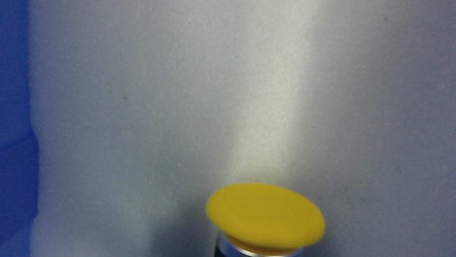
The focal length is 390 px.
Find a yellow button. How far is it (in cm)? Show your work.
Position in the image: (268, 217)
Edge pixels: (206, 207), (325, 227)
Size in pixels = sqrt((325 - 206)**2 + (227 - 207)**2) = 121 px
Real size ~ 4.0 cm
Distance = focal length * real size / size in pixels = 390 * 4.0 / 121 = 12.9 cm
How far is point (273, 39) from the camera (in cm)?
13.6
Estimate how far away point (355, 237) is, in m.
0.156
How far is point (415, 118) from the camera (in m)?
0.143
